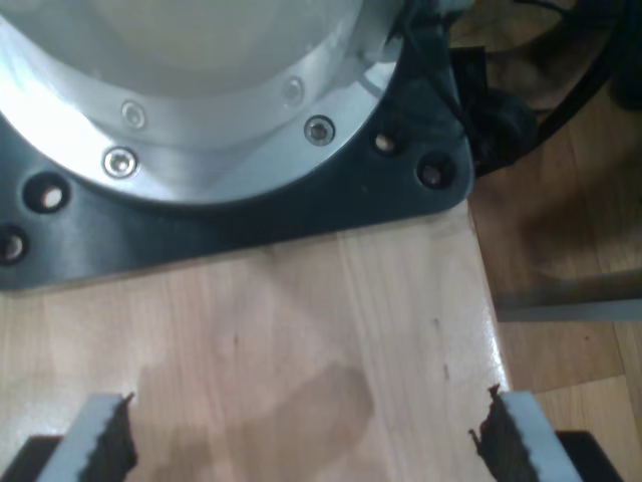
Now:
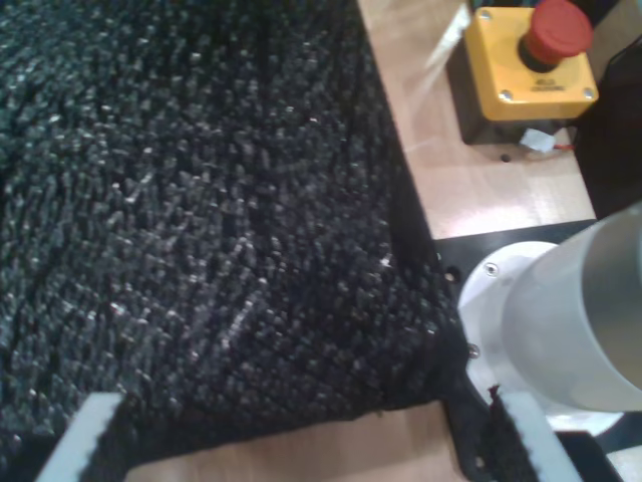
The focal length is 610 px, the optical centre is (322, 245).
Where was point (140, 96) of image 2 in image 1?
out of view
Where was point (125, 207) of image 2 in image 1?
out of view
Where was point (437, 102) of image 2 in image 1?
out of view
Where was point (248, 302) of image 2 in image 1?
out of view
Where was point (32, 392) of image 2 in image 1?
out of view
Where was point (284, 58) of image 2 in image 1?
out of view
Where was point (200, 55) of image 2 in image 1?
out of view
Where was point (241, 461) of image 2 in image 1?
out of view
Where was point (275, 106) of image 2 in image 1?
out of view
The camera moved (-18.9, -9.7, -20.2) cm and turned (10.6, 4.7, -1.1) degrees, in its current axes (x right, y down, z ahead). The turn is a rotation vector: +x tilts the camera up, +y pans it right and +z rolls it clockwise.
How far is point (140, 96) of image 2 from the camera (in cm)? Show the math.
Match in image 1: out of view, so can't triangulate
Depth: about 29.6 cm
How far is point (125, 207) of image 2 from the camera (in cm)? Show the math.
Match in image 1: out of view, so can't triangulate
Depth: about 27.6 cm
